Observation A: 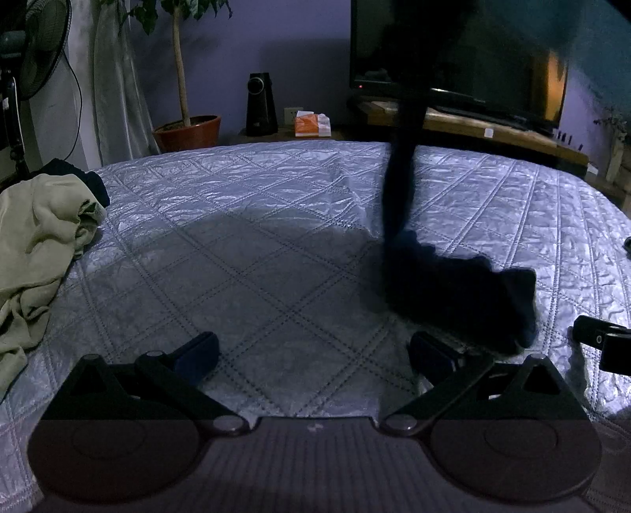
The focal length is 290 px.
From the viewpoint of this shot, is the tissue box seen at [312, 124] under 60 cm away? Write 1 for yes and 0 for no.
0
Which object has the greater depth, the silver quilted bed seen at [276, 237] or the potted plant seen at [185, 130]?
potted plant
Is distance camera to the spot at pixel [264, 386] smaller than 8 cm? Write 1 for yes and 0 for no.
0
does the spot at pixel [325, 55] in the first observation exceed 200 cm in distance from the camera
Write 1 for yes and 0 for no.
0
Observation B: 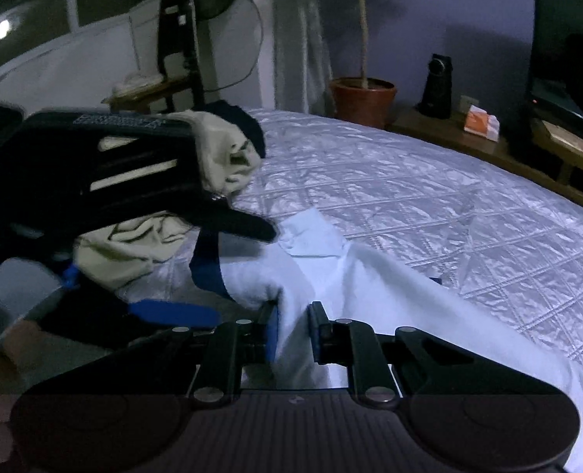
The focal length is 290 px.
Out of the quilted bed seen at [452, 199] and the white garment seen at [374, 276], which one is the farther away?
quilted bed
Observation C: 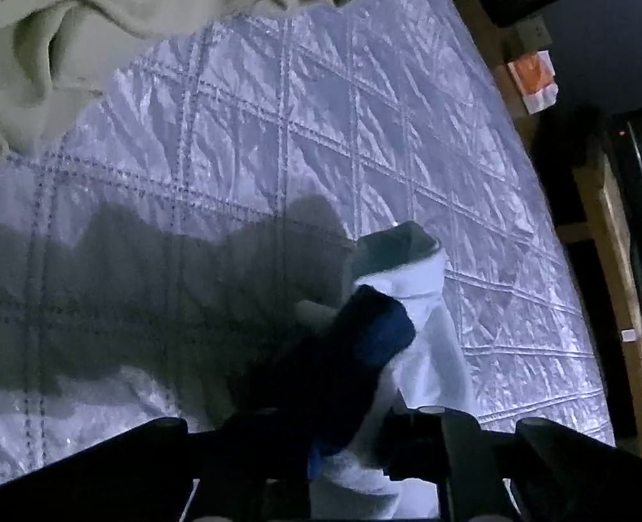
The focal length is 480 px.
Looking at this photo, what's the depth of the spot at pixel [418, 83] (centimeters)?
31.6
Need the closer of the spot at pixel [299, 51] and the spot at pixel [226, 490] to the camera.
spot at pixel [226, 490]
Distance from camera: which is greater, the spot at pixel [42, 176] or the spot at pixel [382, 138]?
spot at pixel [382, 138]
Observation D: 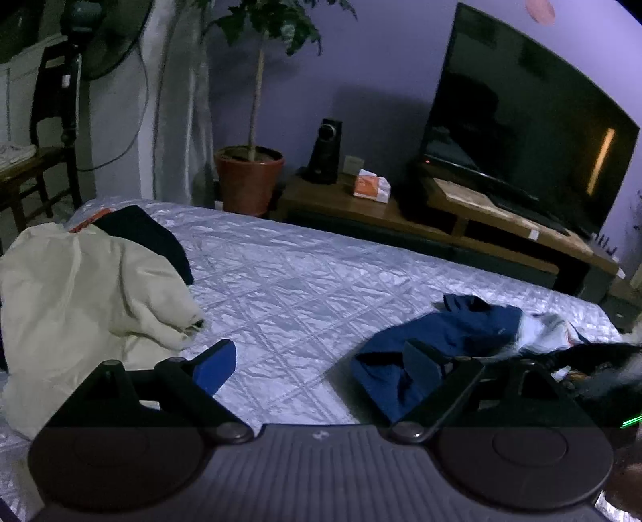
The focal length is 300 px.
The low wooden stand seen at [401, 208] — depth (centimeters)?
107.2
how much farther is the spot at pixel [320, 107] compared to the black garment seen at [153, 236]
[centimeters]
78.2
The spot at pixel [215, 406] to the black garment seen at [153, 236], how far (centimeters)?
37.5
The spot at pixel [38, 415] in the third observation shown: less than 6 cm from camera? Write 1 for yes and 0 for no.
0
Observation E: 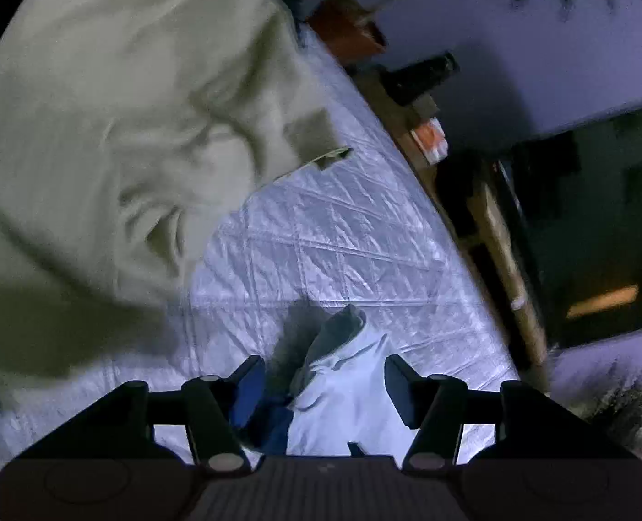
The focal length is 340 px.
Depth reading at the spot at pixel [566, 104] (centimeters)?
96.0
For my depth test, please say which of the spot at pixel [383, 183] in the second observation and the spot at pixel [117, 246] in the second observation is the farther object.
spot at pixel [383, 183] in the second observation
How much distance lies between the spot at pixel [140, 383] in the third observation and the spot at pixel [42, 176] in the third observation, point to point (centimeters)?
7.4
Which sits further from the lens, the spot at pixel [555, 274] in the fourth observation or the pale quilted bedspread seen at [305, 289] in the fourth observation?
spot at pixel [555, 274] in the fourth observation
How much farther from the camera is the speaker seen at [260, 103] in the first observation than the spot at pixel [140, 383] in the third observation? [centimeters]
82.2
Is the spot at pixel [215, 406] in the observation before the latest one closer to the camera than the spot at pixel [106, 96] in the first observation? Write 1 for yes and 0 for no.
1
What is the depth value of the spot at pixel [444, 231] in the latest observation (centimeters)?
54.8
